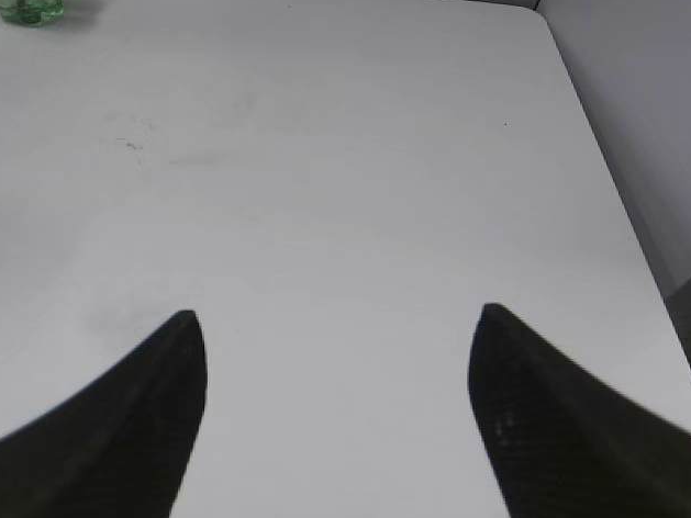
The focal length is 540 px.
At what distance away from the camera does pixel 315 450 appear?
306 millimetres

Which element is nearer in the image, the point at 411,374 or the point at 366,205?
the point at 411,374

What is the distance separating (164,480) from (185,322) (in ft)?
0.095

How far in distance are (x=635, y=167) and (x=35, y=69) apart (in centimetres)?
53.8

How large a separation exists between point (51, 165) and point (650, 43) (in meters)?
0.510

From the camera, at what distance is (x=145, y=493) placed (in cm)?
8.8

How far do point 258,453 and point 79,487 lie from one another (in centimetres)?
25.0

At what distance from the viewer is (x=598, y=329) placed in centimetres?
37.5

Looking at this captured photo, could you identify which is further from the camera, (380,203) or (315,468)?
(380,203)

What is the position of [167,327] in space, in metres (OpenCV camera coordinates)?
(-0.035, 0.013, 0.107)

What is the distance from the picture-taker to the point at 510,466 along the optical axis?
0.336 feet

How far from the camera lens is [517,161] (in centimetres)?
46.6

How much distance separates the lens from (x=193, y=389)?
11.1 centimetres

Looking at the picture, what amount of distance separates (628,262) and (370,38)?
328 millimetres

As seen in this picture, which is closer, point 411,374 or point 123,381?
point 123,381

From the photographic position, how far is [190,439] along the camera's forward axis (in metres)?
0.111

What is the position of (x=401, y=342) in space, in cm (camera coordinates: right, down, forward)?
(3.6, 5.4, 35.1)

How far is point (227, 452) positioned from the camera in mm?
300

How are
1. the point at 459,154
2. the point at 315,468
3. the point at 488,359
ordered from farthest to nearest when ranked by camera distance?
the point at 459,154, the point at 315,468, the point at 488,359

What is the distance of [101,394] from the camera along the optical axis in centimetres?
8.5

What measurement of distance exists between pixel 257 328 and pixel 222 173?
138 millimetres

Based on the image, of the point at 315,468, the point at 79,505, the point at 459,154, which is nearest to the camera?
the point at 79,505

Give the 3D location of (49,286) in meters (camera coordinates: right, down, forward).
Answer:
(-0.186, 0.017, 0.344)
